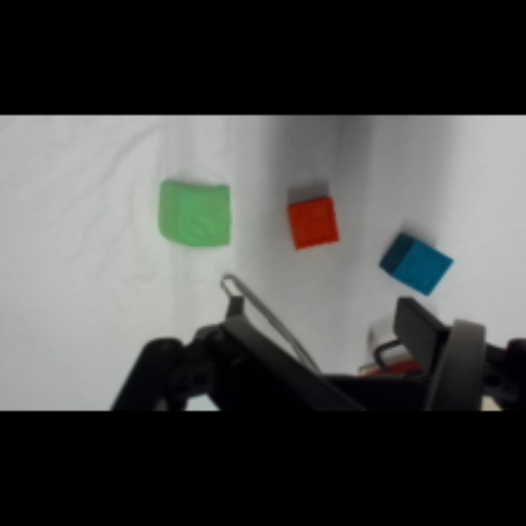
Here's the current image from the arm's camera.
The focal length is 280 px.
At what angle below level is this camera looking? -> about 76°
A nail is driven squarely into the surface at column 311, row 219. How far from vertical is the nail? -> about 1°
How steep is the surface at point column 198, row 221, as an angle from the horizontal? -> about 37°
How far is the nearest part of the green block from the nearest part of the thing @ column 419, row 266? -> about 217 mm
